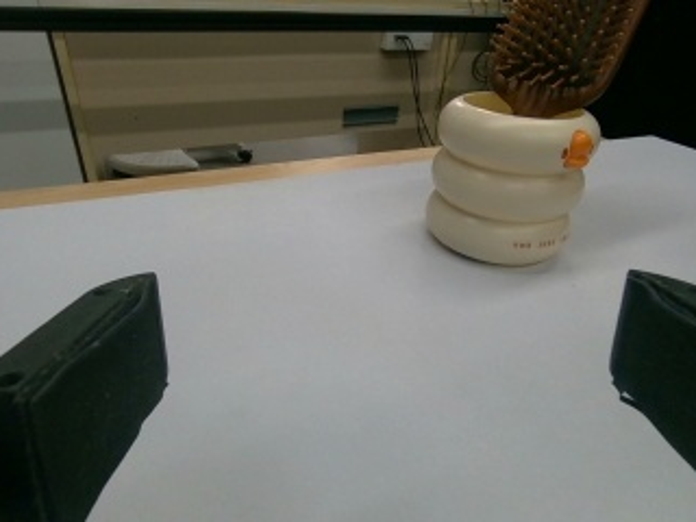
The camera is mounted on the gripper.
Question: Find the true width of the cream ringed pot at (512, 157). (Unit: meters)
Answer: Looks like 0.098m.

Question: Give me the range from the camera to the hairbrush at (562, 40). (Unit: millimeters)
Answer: 290mm.

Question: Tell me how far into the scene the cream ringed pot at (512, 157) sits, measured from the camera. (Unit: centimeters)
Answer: Estimated at 28.2cm.

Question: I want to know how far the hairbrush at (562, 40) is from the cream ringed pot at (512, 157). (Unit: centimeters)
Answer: Around 8.3cm, point to point.

